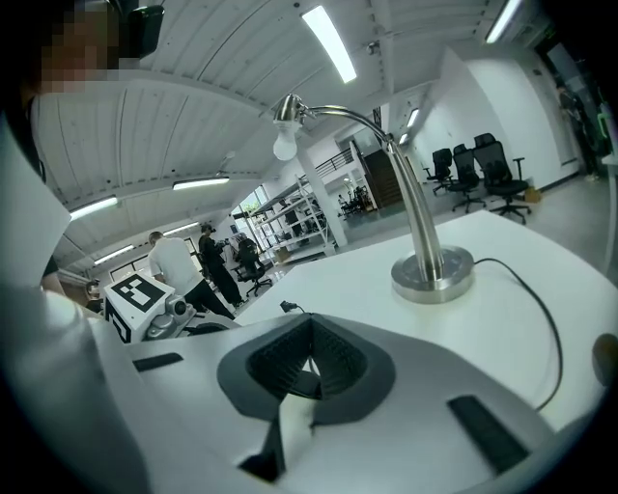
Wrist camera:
**Question:** The lamp at pixel x=425, y=223 closer than point x=318, y=236?
**Answer:** Yes

**Question:** Is point x=270, y=130 at less than 1 m from the camera?
**Answer:** No

**Question:** What's nearer the camera in this picture, point x=385, y=202 or point x=317, y=226?
**Answer:** Point x=317, y=226

**Question:** Which would the camera see as farther away: point x=192, y=165 or point x=289, y=285?
**Answer:** Point x=192, y=165

**Question:** Estimate how far from the lens point x=430, y=341 is.
**Answer:** Approximately 0.13 m

**Question:** Estimate the true distance between point x=318, y=236 and the lamp at pixel x=425, y=223.
**Answer:** Approximately 3.76 m

**Question:** Straight-line distance, point x=289, y=285 to point x=270, y=130?
**Answer:** Approximately 3.02 m

**Question:** Measure the straight-line distance from point x=317, y=226 to point x=192, y=165.
**Answer:** Approximately 2.89 m

